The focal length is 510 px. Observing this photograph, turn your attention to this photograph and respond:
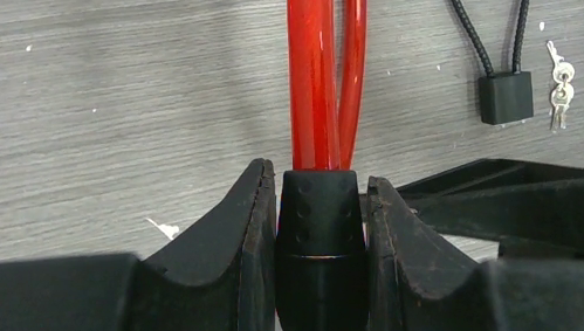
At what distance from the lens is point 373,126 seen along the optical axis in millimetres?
324

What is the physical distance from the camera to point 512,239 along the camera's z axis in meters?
0.156

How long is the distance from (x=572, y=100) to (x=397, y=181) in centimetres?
14.3

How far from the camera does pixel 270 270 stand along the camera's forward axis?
0.344 feet

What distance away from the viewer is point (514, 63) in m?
0.319

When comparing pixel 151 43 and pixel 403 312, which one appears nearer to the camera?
pixel 403 312

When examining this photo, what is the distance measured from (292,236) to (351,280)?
0.017m

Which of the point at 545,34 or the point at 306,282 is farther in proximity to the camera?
the point at 545,34

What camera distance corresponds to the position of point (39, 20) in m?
0.275

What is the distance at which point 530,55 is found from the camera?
329 mm

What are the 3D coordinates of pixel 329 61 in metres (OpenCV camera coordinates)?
(0.010, -0.028, 0.132)

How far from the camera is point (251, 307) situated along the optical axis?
0.255 ft

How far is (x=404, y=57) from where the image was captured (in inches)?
12.37

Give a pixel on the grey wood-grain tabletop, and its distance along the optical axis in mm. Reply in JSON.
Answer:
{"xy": [78, 74], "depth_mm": 286}

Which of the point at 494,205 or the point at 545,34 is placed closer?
the point at 494,205

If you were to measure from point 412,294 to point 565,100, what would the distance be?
0.336m

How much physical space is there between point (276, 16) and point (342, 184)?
0.196 metres

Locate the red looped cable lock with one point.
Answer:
(315,16)

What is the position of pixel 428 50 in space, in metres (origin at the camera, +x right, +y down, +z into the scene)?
(0.089, -0.074, 0.315)
